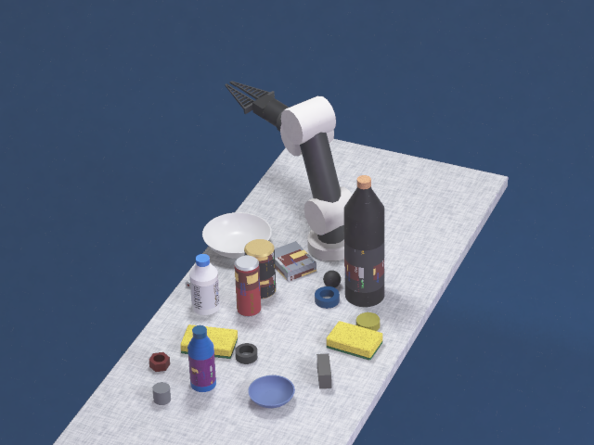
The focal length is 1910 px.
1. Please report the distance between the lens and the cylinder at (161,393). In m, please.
Approximately 3.92 metres.
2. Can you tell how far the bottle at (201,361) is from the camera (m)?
Approximately 3.92 metres.
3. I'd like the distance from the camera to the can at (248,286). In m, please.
Approximately 4.11 metres.
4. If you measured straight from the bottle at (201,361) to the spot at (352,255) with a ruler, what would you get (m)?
Approximately 0.43 metres.
